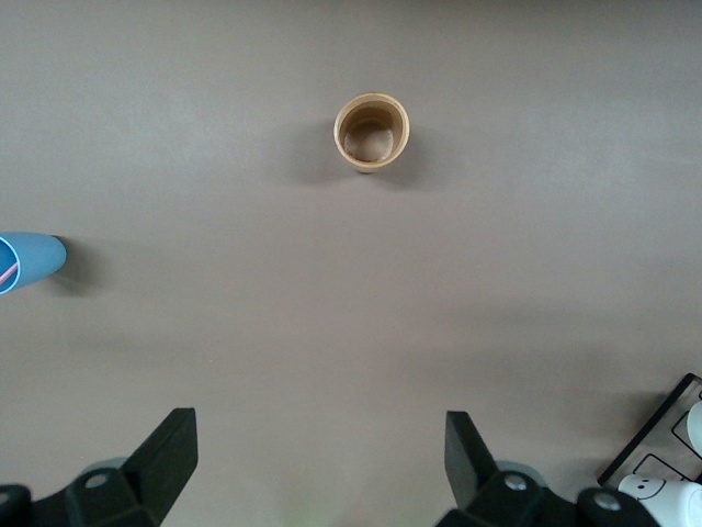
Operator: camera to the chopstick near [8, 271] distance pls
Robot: 0.523 m
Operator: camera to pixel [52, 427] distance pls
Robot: 0.661 m
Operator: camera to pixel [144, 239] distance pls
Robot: 0.612 m
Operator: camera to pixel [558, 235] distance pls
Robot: 0.609 m
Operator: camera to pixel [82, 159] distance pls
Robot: 0.594 m
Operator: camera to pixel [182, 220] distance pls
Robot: 0.607 m
